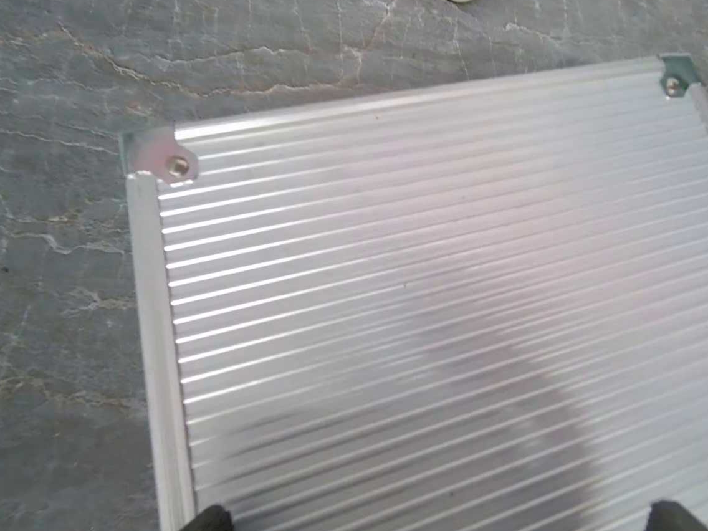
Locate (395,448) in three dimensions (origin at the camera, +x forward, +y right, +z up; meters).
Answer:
(0.109, 0.011, -0.046)

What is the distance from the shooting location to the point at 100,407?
178 mm

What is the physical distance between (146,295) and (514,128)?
12.4 cm

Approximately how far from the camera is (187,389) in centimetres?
11.5

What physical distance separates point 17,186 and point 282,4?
0.14m

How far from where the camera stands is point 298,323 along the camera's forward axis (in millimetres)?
121

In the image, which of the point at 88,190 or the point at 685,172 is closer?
the point at 685,172

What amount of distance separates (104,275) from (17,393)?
4.9 cm

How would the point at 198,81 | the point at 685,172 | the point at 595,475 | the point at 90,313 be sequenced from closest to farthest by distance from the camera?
1. the point at 595,475
2. the point at 685,172
3. the point at 90,313
4. the point at 198,81

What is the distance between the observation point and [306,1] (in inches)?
9.46

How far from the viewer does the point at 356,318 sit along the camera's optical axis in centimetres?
12.1

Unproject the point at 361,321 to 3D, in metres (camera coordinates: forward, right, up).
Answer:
(0.121, 0.003, -0.015)

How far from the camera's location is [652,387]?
0.361ft

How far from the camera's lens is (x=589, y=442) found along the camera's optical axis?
0.349 feet

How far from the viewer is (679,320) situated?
0.382 ft

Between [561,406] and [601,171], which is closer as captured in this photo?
[561,406]

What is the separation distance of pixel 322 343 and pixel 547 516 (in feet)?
0.25

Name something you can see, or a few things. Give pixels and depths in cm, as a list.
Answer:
- small silver case (481, 318): 12.0 cm
